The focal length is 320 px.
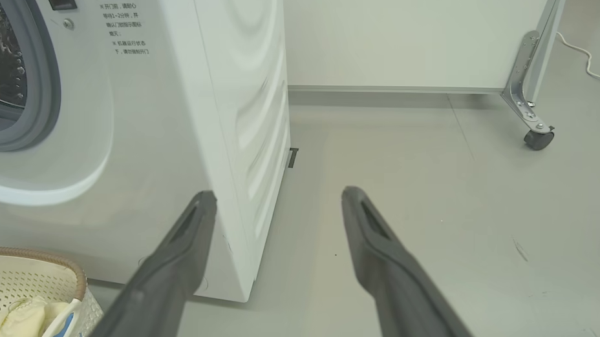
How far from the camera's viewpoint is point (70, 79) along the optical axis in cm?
28.2

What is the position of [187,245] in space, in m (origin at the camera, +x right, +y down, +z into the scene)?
(-0.028, 0.019, 0.079)

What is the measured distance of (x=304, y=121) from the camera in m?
0.900

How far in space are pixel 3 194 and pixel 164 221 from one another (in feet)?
0.816

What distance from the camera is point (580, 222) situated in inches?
24.81

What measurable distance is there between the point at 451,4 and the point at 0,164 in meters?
0.903

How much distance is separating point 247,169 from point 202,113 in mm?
165

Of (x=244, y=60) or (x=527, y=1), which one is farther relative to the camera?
(x=527, y=1)

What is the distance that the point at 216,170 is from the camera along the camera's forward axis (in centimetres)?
33.2

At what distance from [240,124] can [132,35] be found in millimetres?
186

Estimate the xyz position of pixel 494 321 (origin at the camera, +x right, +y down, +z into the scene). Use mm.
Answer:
(296, 232, 501)

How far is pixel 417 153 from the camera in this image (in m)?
0.785

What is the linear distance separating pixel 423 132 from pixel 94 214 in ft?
2.477

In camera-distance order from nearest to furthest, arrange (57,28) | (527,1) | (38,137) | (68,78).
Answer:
(57,28)
(68,78)
(38,137)
(527,1)

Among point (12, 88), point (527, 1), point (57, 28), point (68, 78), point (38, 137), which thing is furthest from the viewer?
point (527, 1)

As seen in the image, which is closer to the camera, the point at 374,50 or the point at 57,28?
the point at 57,28

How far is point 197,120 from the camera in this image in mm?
279

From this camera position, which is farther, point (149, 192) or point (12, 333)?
point (12, 333)

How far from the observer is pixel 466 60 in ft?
2.707

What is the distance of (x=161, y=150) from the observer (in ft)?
0.985

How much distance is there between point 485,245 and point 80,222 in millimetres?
659

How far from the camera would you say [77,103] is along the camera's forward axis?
0.299 m

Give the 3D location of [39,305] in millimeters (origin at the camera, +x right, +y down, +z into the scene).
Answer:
(-415, 219, 483)
